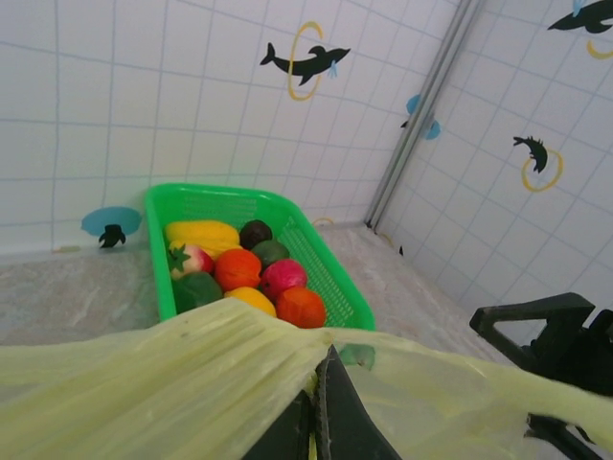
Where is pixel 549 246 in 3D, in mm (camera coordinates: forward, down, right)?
(703, 28, 461)

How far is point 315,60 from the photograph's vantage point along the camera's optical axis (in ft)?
2.149

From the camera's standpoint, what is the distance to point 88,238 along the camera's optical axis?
59.9 cm

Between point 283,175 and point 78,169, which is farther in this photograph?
point 283,175

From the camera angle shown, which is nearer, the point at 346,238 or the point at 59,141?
the point at 59,141

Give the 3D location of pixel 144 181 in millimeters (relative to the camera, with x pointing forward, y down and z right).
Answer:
(601, -81, -259)

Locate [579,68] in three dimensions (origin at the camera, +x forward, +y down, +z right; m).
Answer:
(0.646, -0.284, 0.478)

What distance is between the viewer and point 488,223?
788mm

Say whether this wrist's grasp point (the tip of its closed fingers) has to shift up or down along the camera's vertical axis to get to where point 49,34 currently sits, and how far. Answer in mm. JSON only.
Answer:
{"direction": "up", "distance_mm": 262}

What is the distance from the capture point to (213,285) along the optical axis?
502 mm

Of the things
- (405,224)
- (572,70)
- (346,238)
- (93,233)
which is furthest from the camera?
(405,224)

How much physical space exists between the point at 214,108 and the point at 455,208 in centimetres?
56.0

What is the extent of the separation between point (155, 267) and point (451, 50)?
736 mm

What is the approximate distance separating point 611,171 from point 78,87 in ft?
2.703

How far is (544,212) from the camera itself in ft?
2.312

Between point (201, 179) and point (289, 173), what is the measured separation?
0.620 feet

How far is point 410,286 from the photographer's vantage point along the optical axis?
77.6 cm

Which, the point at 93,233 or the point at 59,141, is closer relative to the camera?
the point at 59,141

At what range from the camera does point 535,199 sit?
71.5 centimetres

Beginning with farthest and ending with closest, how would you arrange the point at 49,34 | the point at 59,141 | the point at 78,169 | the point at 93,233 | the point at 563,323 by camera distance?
1. the point at 93,233
2. the point at 78,169
3. the point at 59,141
4. the point at 49,34
5. the point at 563,323

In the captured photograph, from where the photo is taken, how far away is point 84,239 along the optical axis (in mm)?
596

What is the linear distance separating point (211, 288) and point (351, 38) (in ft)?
1.643

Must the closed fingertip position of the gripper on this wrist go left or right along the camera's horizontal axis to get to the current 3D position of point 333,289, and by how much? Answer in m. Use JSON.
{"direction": "right", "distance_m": 0.040}

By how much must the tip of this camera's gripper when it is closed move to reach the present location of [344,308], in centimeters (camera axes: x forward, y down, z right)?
(43.5, 7.4, 5.3)

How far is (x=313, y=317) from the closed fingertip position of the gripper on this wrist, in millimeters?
425

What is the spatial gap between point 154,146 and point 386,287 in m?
0.491

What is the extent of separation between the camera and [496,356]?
0.664 metres
